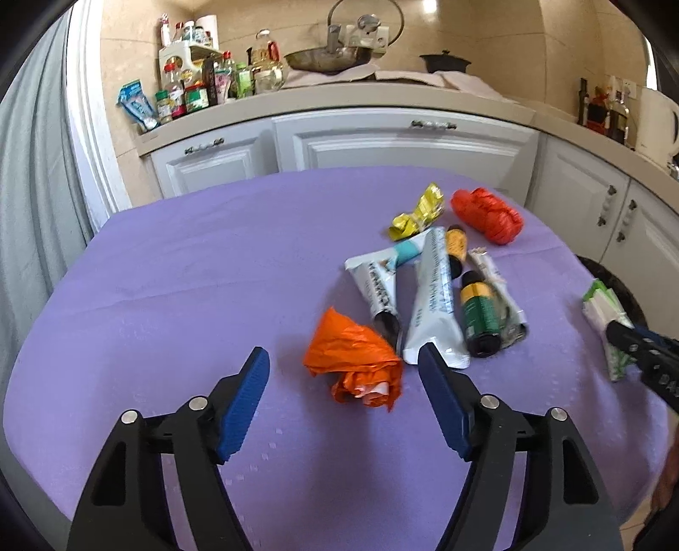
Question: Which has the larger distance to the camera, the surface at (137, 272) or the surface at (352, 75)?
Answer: The surface at (352, 75).

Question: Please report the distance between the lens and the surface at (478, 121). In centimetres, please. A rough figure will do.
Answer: 52 centimetres.

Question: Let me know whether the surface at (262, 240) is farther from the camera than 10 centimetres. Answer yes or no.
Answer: Yes.

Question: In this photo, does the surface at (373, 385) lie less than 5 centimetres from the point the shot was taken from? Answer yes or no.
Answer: No.

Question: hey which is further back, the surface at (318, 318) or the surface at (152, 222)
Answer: The surface at (152, 222).

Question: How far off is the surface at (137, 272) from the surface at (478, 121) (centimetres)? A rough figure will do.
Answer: 79 centimetres.

